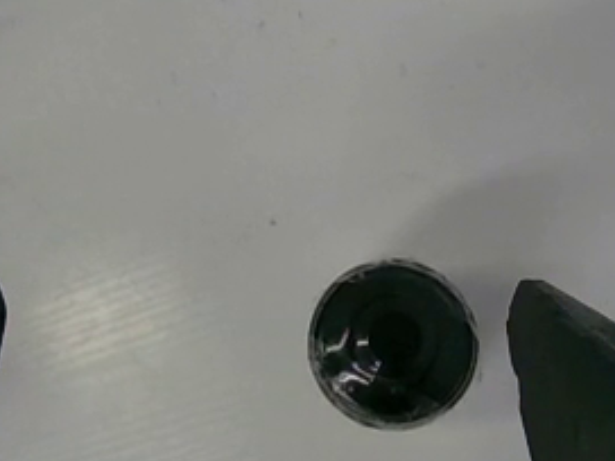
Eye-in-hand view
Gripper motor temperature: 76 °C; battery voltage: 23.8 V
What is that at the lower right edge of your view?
It looks like a dark finger of my own gripper.
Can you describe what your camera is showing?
A pale, lightly speckled surface is seen with a round, shiny dark object on it, a dark gripper finger at the right edge, and a sliver of something dark at the left edge.
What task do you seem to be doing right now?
I may be reaching for the round dark object near my gripper, though one picture can't confirm it.
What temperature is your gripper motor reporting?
My gripper motor is reporting 76 °C.
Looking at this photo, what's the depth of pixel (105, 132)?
17 inches
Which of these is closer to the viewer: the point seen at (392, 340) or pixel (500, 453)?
The point seen at (392, 340)
